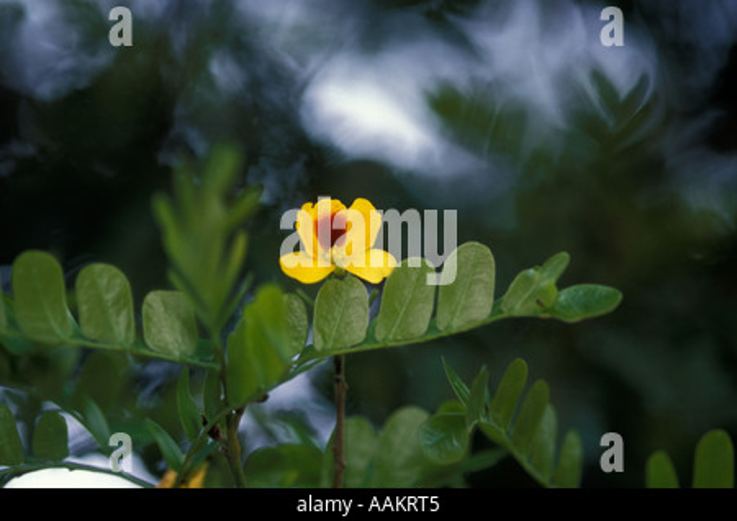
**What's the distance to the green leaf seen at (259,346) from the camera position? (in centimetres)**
It's roughly 19.2 cm from the lens.

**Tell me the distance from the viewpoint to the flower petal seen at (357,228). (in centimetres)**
22.8 cm, roughly.

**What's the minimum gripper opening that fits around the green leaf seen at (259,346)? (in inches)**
About 0.4 in, judging by the image.

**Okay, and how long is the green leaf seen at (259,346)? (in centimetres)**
Roughly 2.0 cm at its longest.

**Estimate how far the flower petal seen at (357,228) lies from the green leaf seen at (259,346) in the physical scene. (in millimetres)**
Roughly 44 mm in a straight line.

